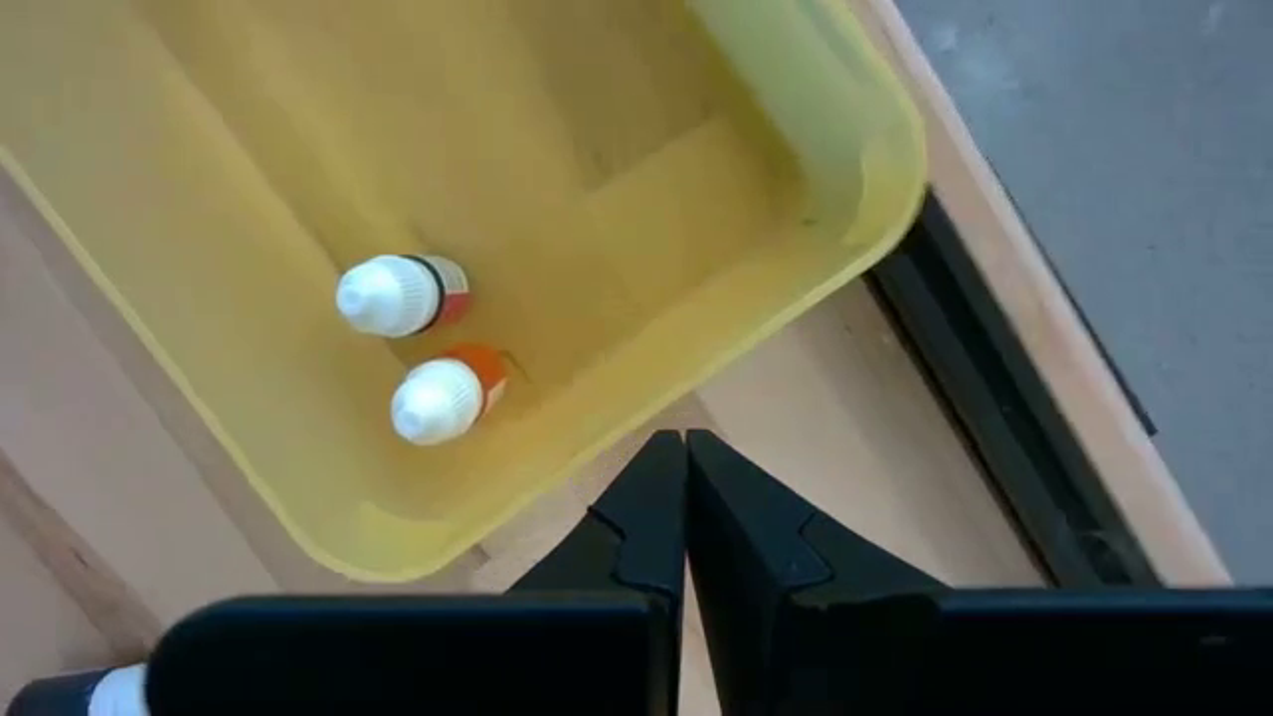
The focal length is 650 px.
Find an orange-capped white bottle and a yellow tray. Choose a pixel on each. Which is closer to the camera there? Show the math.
Orange-capped white bottle: at (448, 394), depth ≈ 13.9 cm
Yellow tray: at (647, 152), depth ≈ 17.1 cm
Comparison: 13.9 < 17.1
Closer to the camera: orange-capped white bottle
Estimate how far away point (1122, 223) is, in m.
0.594
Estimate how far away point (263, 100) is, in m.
0.173
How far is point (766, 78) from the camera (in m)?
0.156
